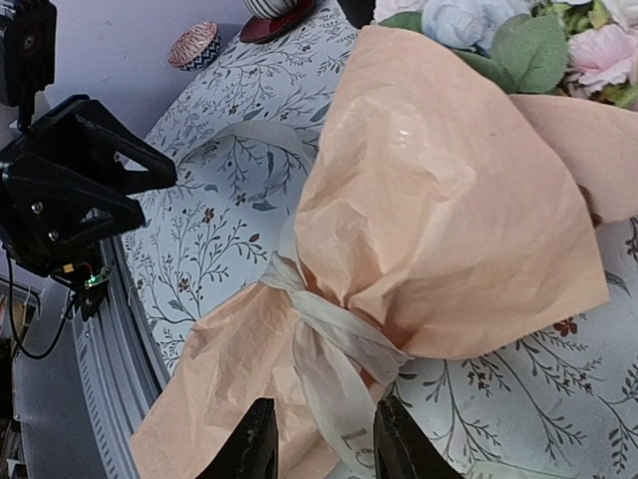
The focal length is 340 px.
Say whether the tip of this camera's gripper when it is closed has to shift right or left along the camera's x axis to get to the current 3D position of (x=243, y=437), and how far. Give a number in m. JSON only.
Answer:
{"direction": "left", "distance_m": 0.020}

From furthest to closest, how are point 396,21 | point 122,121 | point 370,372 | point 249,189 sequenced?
1. point 122,121
2. point 249,189
3. point 396,21
4. point 370,372

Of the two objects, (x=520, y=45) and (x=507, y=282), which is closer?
(x=507, y=282)

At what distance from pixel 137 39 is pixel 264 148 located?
444mm

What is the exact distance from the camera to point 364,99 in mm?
119

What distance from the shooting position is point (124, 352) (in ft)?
1.092

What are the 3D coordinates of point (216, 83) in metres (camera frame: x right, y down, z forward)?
(-0.169, -0.250, 0.497)

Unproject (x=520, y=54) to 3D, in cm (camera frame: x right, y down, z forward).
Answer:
(10.3, -9.4, 13.7)

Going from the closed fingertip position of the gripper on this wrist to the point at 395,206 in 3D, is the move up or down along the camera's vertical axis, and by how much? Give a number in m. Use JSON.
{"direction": "up", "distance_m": 0.063}

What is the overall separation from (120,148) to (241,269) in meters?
0.153

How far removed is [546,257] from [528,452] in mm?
112

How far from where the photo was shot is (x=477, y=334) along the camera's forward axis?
0.132 meters

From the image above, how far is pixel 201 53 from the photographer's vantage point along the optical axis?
520 millimetres

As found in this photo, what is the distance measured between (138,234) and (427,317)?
0.413 meters

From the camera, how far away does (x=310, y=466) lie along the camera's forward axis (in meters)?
0.131

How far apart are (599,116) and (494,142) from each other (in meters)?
0.071

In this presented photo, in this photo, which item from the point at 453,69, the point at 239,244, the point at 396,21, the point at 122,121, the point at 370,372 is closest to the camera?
the point at 453,69

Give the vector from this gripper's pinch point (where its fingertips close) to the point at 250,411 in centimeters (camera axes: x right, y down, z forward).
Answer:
(-2.0, -0.6, -1.2)

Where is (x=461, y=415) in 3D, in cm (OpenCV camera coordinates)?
(7.7, 9.7, 15.7)

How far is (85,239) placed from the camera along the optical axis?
155 mm

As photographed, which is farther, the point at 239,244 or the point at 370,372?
the point at 239,244

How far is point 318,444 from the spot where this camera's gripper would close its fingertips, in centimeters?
5.1

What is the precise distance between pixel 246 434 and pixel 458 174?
3.66 inches

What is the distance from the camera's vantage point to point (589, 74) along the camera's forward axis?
0.119m

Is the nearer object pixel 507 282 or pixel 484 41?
pixel 507 282

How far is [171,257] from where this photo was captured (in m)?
0.350

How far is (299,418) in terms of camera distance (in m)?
0.121
